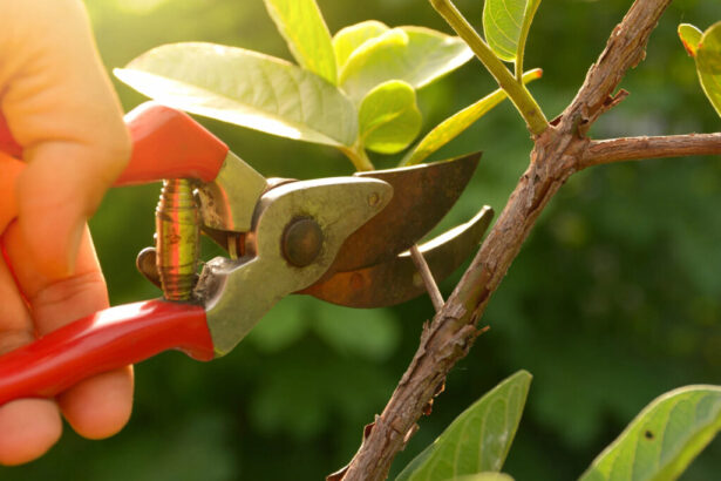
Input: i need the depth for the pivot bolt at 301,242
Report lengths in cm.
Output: Depth: 31.4 centimetres.
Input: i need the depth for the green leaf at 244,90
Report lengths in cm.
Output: Depth: 31.2 centimetres.
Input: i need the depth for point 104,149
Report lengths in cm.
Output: Depth: 27.2 centimetres.
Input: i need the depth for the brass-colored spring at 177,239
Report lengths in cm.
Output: Depth: 30.3 centimetres.
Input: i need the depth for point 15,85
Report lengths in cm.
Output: Depth: 26.8 centimetres.
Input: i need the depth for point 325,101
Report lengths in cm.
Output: Depth: 32.2 centimetres.
